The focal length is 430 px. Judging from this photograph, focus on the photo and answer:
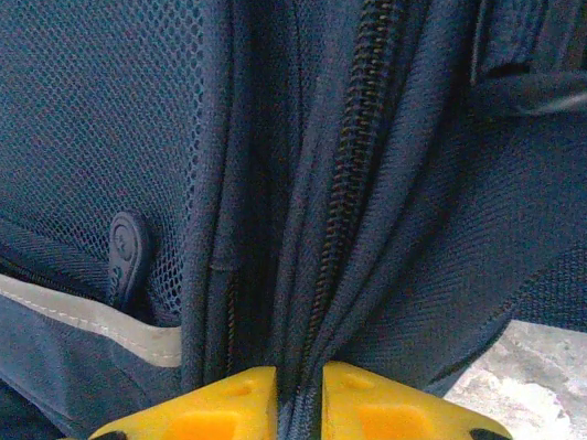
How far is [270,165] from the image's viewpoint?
9.3cm

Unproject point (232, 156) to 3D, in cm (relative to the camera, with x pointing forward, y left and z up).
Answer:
(8.7, 1.2, 1.3)

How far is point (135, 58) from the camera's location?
0.315ft

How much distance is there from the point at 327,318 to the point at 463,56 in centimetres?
5.3

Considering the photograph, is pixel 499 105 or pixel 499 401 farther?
pixel 499 401

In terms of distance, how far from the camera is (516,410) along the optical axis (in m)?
0.104

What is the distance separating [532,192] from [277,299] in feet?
0.168

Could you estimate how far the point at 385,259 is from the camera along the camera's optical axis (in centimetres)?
8.3

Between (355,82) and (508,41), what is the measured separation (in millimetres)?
25

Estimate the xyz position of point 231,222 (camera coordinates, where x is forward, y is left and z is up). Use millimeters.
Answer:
(89, 13, 0)

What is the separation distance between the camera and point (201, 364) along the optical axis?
0.317 ft

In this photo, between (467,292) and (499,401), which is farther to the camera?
(499,401)

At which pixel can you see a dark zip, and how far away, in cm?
[363,122], 7.5 cm

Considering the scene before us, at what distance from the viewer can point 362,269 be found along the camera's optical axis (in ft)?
0.266

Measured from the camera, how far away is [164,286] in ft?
0.360

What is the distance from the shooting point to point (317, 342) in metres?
0.086

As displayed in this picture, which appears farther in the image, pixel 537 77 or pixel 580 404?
pixel 580 404

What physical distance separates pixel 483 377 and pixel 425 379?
1.10 inches
